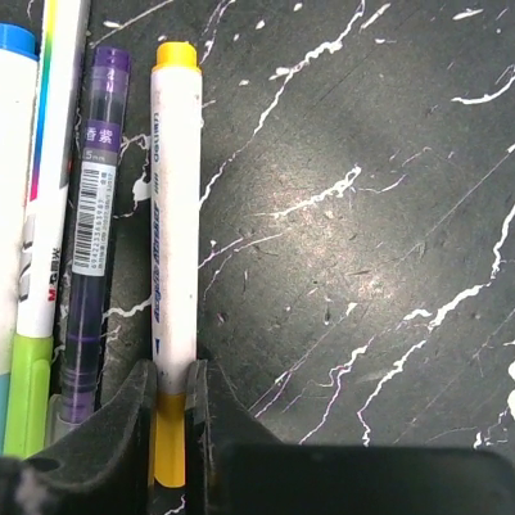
Lengthwise, the outermost pen comes in at around 12 cm.
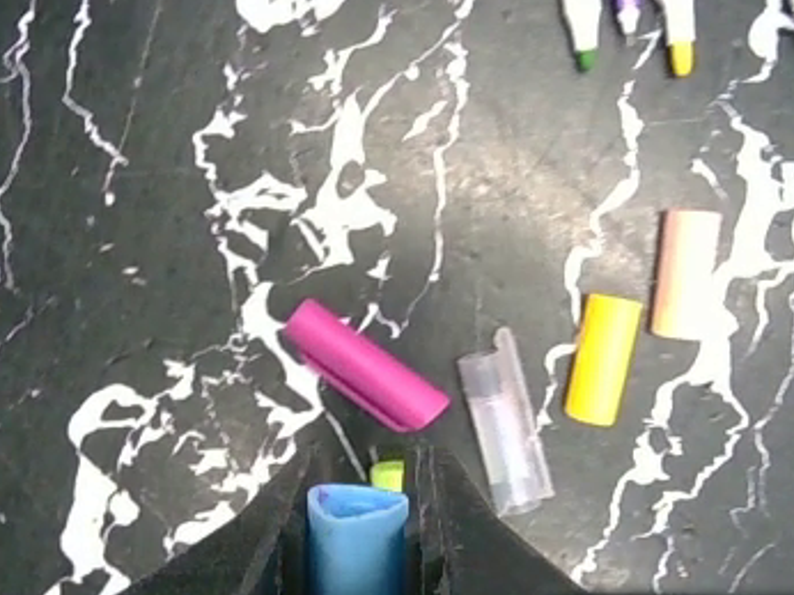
Lengthwise, the magenta cylindrical cap seen at (366, 366) comes in at around 4 cm.
